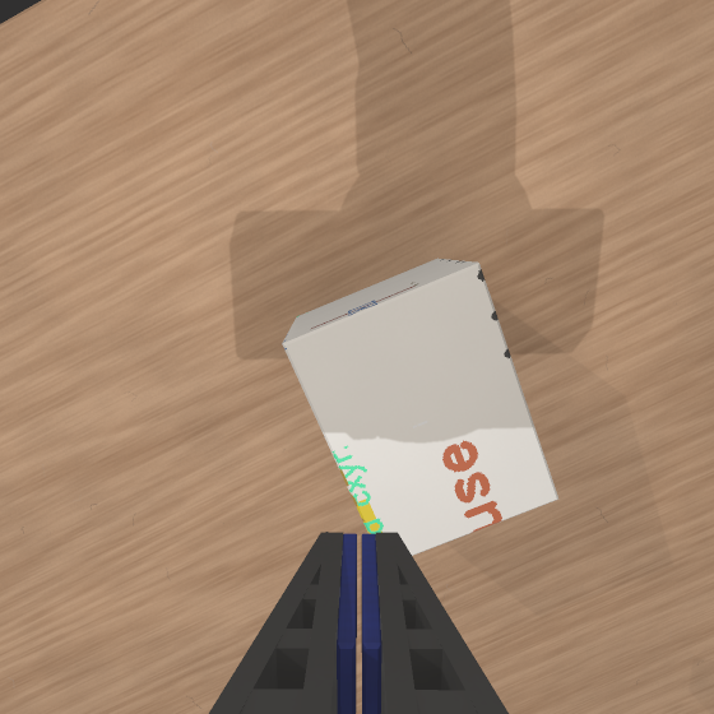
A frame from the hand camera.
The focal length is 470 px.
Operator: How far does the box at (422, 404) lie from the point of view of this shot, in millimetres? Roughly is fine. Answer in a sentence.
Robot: The camera is 138 mm from the box at (422, 404).
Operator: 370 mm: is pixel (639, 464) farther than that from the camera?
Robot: No
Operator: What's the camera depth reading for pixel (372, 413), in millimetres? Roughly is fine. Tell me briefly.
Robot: 138 mm.
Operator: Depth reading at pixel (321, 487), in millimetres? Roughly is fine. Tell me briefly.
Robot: Roughly 203 mm from the viewpoint.
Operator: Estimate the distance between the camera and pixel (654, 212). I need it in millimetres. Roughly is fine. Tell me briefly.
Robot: Estimated at 184 mm.
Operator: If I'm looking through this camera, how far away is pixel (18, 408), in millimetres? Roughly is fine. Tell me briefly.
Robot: About 189 mm.
